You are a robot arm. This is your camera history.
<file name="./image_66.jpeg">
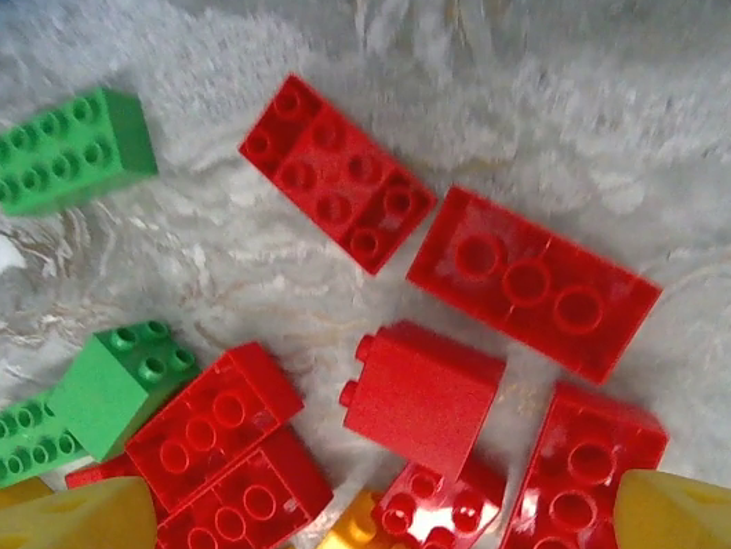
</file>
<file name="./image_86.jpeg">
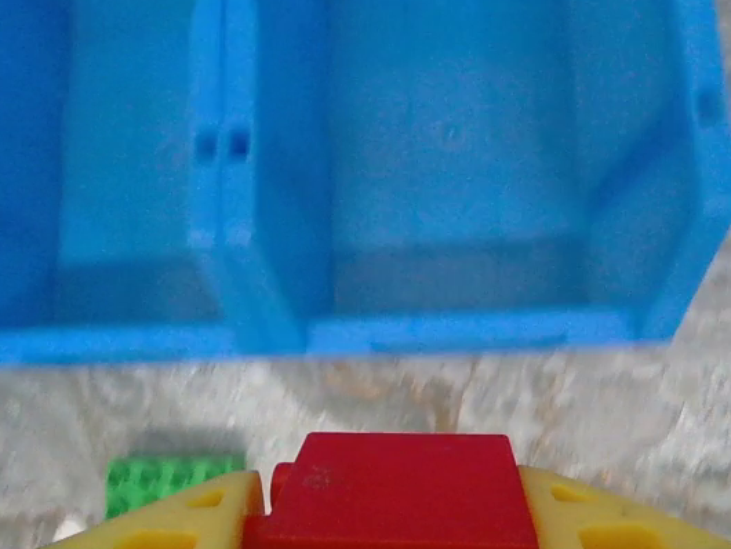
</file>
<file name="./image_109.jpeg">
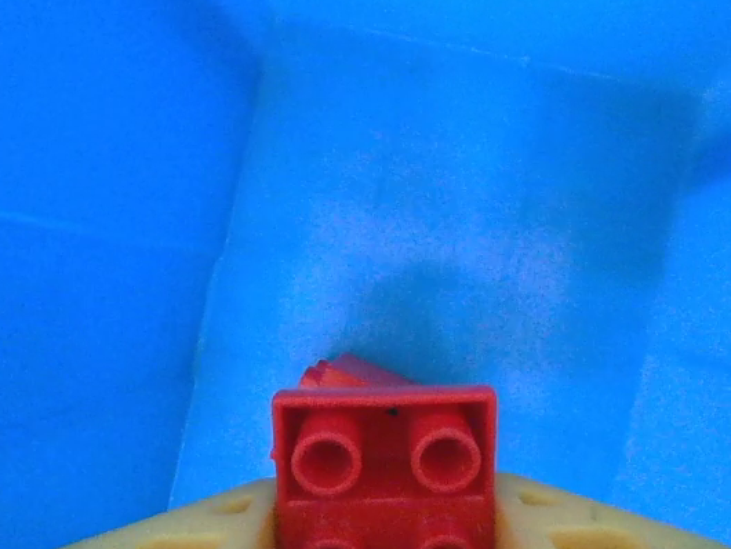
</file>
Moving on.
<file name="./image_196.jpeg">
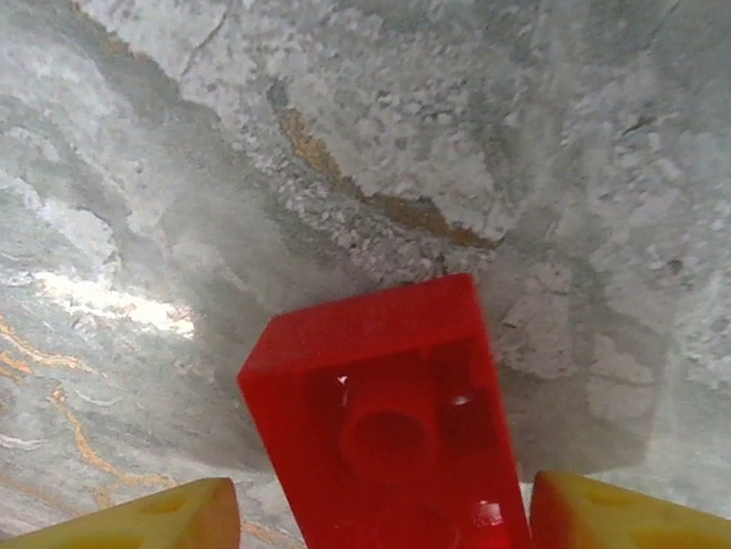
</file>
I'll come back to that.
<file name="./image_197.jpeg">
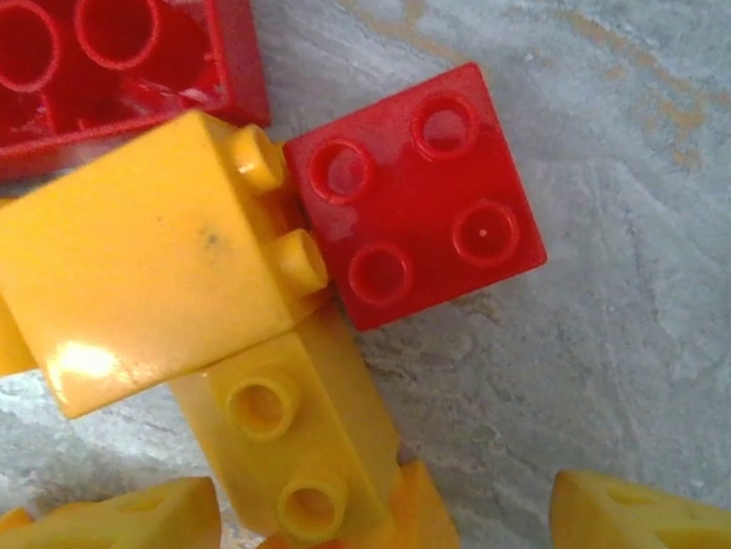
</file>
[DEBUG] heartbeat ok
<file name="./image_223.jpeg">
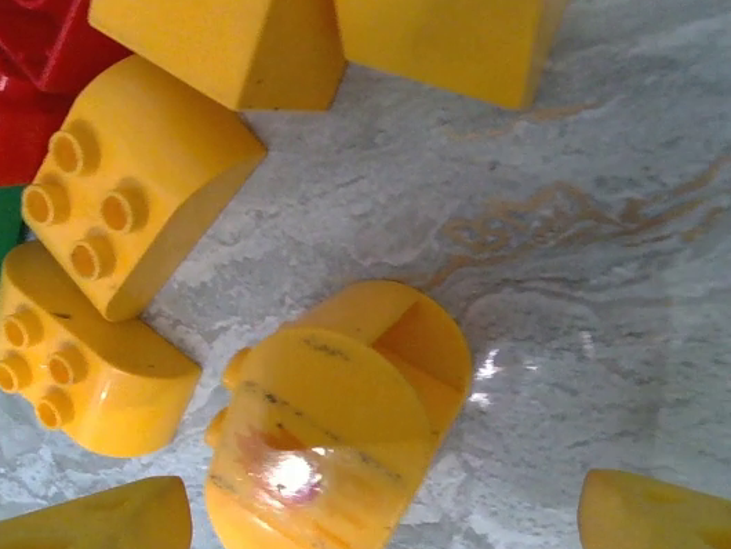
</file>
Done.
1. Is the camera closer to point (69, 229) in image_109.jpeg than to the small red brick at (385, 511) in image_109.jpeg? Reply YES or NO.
NO
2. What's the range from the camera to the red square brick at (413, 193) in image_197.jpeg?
Looks like 8.0 cm.
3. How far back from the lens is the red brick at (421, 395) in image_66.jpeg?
I'd say 15.5 cm.
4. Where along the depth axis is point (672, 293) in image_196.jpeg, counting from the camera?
8.2 cm or so.
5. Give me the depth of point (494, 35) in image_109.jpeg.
Roughly 14.4 cm from the viewpoint.
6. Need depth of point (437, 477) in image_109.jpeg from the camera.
About 7.4 cm from the camera.
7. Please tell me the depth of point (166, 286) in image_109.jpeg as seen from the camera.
13.2 cm.
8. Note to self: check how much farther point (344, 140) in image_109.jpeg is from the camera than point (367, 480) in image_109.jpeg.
Looks like 8.1 cm.
